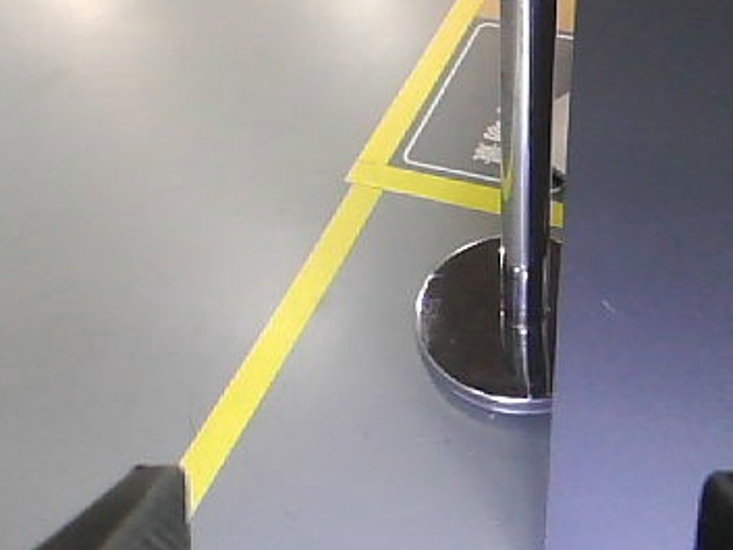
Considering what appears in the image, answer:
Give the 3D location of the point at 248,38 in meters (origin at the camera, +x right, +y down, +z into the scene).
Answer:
(-0.199, -0.405, 1.796)

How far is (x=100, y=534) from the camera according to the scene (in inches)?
3.94

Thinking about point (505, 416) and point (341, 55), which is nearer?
point (505, 416)

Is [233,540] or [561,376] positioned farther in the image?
[233,540]

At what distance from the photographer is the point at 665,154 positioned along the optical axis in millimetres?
523

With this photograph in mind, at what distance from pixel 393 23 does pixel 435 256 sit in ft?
1.531

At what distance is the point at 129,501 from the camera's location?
0.107 metres

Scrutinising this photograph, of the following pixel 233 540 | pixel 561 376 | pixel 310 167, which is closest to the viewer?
pixel 561 376

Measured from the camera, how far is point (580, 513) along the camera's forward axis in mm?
946

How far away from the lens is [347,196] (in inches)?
61.45

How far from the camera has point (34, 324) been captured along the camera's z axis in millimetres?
1420

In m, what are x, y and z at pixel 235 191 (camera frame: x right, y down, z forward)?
(-0.192, -0.124, 1.563)

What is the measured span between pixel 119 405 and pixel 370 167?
532mm

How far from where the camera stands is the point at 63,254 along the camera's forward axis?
1.521 metres

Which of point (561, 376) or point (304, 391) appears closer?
point (561, 376)

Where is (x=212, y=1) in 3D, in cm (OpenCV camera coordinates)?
(-26.7, -48.3, 186.0)

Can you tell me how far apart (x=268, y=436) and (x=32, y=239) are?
50.8 centimetres

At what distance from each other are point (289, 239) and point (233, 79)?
1.283 ft

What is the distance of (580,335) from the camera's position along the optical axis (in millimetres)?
695

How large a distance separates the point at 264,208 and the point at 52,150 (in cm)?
37.7

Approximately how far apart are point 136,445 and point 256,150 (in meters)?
0.586

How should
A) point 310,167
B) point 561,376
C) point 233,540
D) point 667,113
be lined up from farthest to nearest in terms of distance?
point 310,167 > point 233,540 > point 561,376 > point 667,113

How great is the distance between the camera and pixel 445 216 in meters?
1.529
